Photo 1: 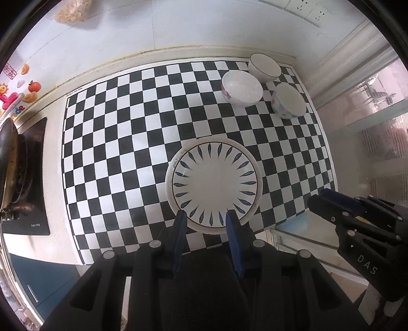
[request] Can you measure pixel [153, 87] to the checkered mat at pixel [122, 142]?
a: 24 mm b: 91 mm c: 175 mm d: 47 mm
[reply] c: 175 mm
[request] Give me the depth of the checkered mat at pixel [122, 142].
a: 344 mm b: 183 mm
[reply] a: 344 mm
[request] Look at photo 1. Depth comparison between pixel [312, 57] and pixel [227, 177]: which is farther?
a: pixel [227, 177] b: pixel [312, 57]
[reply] b: pixel [312, 57]
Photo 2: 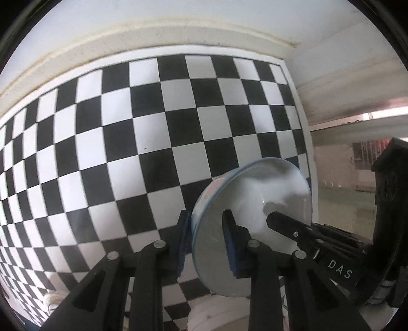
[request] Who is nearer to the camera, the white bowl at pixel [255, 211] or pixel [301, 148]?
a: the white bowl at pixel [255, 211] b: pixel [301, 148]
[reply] a: the white bowl at pixel [255, 211]
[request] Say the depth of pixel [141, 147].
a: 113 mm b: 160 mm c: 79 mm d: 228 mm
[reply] b: 160 mm
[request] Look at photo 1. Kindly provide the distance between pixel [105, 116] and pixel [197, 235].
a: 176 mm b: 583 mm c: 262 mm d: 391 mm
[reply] d: 391 mm
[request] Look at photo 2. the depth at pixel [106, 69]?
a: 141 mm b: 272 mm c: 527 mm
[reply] a: 141 mm
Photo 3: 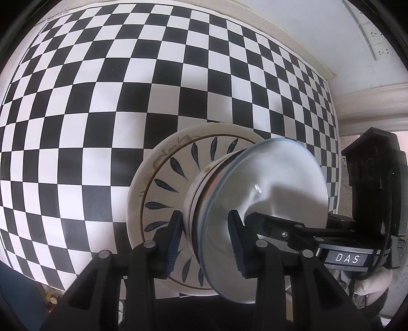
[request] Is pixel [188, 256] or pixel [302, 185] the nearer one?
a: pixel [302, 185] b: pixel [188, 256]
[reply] a: pixel [302, 185]
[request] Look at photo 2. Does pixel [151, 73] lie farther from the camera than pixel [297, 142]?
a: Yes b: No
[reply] b: No
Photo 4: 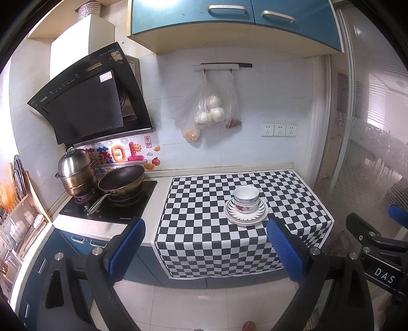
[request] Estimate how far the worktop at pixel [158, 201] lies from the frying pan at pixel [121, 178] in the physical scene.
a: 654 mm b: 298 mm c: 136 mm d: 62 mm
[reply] b: 298 mm
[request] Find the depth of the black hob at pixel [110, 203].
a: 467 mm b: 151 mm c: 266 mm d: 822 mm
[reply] d: 822 mm
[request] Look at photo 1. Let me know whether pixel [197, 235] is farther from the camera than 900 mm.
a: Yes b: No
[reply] b: No
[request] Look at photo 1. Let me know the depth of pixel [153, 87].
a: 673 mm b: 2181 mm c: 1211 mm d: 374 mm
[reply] d: 374 mm
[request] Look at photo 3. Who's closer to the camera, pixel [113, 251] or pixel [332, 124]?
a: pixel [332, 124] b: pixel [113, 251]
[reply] b: pixel [113, 251]
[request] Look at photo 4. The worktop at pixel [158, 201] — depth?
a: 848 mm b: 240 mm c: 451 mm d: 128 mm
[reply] a: 848 mm
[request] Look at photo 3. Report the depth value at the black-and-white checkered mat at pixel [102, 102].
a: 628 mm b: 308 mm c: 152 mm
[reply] c: 152 mm
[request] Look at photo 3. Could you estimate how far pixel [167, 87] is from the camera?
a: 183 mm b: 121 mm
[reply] a: 183 mm
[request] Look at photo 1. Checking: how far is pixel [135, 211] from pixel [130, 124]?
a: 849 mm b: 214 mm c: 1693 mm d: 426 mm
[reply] b: 214 mm
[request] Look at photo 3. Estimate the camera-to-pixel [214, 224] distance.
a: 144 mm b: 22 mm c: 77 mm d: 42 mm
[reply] a: 144 mm
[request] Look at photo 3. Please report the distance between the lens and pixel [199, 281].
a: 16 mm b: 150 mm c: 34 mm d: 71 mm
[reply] b: 150 mm
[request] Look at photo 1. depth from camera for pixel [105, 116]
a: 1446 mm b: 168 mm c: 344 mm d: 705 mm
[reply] c: 344 mm
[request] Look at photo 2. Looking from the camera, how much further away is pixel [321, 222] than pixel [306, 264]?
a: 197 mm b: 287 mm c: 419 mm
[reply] b: 287 mm
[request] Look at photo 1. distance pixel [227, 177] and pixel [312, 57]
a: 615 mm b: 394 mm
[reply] a: 615 mm
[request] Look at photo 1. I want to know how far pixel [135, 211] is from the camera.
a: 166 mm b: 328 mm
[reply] b: 328 mm
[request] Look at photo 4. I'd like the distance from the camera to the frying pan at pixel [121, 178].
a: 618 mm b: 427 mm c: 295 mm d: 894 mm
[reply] d: 894 mm
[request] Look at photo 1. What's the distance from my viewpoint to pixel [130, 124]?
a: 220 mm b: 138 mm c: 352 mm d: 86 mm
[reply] c: 352 mm
